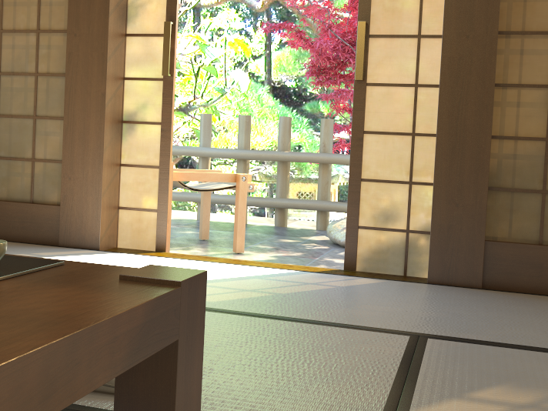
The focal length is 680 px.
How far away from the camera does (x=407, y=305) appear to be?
2796mm

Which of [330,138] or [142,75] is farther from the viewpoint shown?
[330,138]

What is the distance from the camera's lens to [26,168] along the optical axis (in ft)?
13.2

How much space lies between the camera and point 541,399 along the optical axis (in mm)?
1763

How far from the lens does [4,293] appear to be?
1155 mm

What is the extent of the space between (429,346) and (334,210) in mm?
3970

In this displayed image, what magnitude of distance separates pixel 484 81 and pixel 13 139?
2677 millimetres

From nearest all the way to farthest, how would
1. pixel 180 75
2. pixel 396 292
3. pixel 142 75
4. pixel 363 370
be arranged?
1. pixel 363 370
2. pixel 396 292
3. pixel 142 75
4. pixel 180 75

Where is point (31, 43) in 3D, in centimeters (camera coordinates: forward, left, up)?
(396, 142, 95)

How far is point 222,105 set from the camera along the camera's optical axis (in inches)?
385

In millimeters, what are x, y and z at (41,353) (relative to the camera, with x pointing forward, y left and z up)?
(875, 294, -187)

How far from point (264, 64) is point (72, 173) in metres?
6.27

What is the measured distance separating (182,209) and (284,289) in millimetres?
7027

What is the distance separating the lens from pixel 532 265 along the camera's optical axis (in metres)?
3.22

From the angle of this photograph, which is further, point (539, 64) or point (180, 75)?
point (180, 75)

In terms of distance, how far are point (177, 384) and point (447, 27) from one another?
2.46 m

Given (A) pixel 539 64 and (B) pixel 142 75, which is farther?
(B) pixel 142 75

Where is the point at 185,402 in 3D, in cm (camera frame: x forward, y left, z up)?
(134, 17, -38)

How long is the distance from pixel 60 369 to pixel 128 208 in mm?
3102

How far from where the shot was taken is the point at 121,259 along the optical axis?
3526 mm

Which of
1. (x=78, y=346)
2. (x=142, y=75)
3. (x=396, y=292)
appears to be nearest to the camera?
(x=78, y=346)

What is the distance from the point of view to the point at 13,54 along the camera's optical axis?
13.1 feet

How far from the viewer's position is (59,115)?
3937 mm
